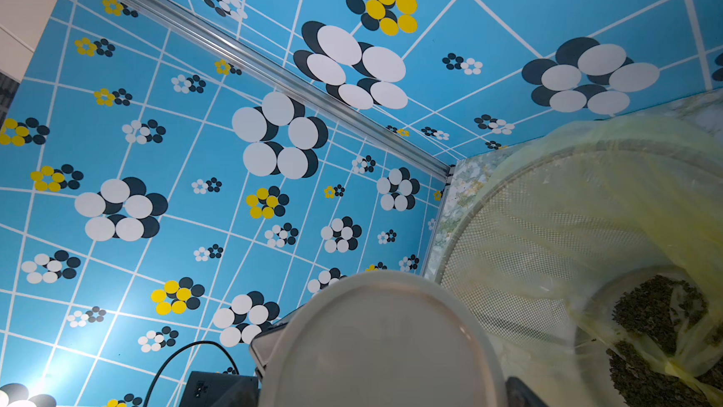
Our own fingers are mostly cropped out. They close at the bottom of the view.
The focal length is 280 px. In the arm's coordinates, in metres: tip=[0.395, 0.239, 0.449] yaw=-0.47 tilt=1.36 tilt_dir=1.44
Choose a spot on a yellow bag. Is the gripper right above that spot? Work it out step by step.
Yellow bag: at (603, 199)
Where the gripper would land: (370, 395)
Offset right in the image ≈ 0.060 m
Offset up in the image ≈ 0.166 m
Image right, in the arm's axes = (cos(yaw), sin(yaw)) = (cos(-0.47), sin(-0.47)) = (0.892, -0.453)
Image up, in the arm's axes = (-sin(yaw), cos(yaw)) = (0.453, 0.892)
Move = offset right × image right + offset up × image up = 0.060 × (0.892, -0.453) + 0.166 × (0.453, 0.892) = (0.129, 0.121) m
New position = tip + move = (0.395, 0.239) + (0.129, 0.121) = (0.524, 0.360) m
Length of the move = √(0.129² + 0.121²) = 0.177 m
Lined up (within 0.02 m)? 0.177 ≥ 0.02, so no
